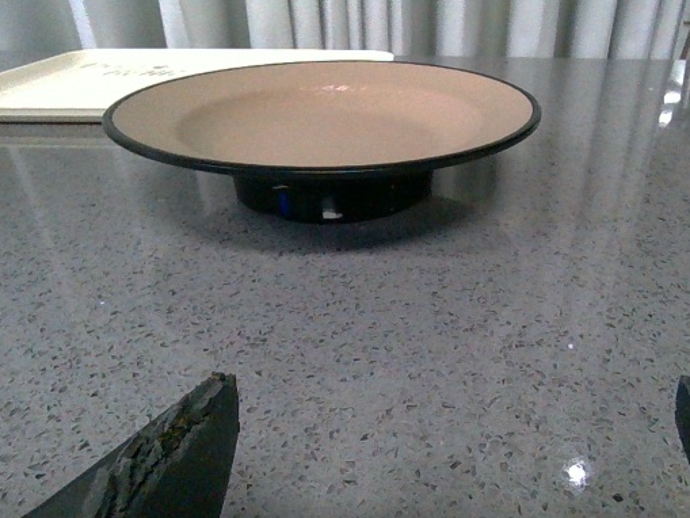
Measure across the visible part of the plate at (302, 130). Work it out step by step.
Physical span ≈ 17.7 cm
Edge pixels: (115, 141), (518, 141)
Span in the image = 518 - 115 = 403 px
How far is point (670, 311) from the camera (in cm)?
20.9
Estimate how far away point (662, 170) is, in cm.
34.3
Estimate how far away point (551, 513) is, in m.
0.135
